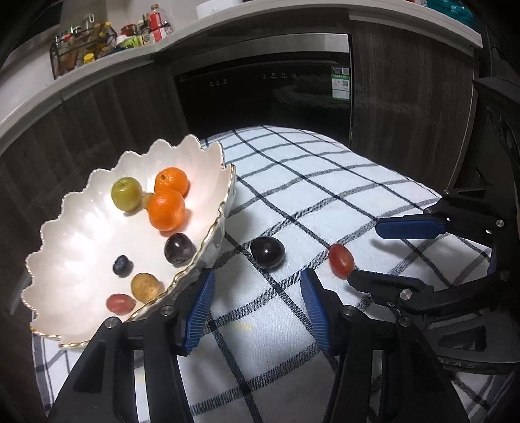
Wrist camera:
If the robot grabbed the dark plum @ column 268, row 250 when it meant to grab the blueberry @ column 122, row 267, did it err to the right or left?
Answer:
right
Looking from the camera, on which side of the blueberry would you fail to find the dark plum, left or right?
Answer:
left
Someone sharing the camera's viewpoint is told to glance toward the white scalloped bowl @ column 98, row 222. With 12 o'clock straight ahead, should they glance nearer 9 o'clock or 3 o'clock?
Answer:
9 o'clock
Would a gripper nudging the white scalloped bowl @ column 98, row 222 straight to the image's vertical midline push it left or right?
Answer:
right
